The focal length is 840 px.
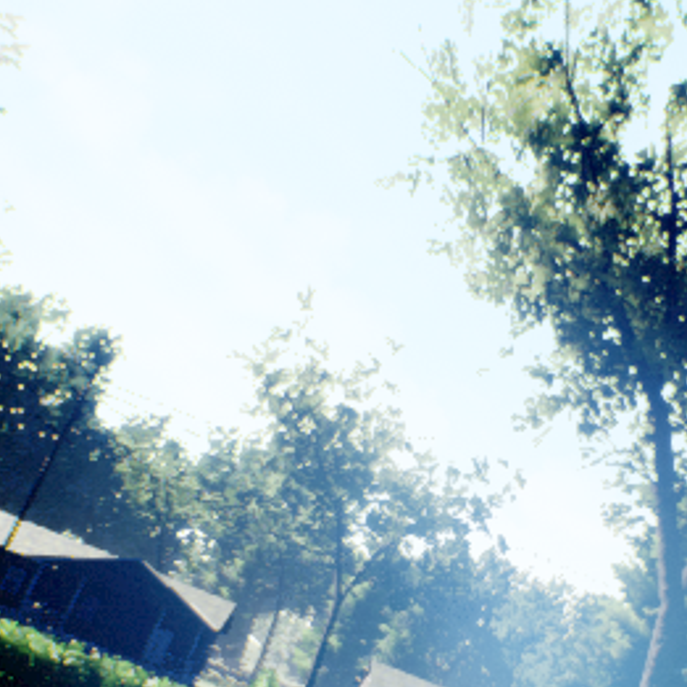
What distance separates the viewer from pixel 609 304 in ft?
63.2

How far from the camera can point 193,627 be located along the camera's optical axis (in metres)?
55.6

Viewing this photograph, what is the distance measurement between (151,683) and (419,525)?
24.2 meters

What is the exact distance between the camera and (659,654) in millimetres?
16477

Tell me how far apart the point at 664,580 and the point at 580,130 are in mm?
10045

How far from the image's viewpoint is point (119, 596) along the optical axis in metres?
56.0

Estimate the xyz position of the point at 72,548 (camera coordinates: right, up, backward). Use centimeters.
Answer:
(-1854, -1460, -5994)

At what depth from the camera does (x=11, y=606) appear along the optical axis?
182ft

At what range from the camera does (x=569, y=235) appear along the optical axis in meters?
18.9

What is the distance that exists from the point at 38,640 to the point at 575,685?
57.2m

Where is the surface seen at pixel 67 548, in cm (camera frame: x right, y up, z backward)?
(-1875, -1450, -5955)

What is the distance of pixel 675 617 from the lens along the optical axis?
16.8 meters

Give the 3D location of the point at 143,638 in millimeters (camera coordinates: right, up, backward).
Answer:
(-13125, -19593, -55125)

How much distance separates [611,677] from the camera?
92.4ft

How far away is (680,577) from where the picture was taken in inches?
680
